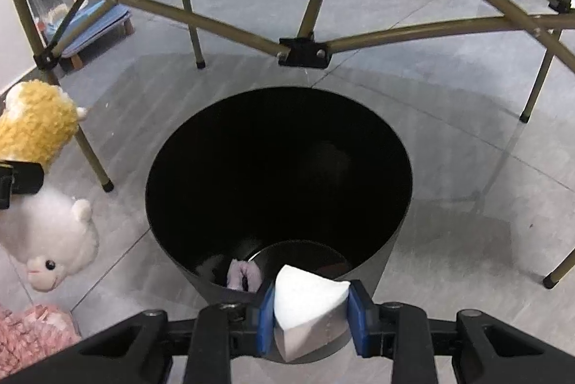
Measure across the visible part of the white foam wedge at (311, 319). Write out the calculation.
Real size ≈ 3.2 cm
Endpoints: (311, 352), (312, 273)
Size in pixels = √((312 − 311)² + (352 − 273)²) = 79 px
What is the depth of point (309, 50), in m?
0.316
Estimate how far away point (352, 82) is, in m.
0.816
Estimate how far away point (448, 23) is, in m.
0.265
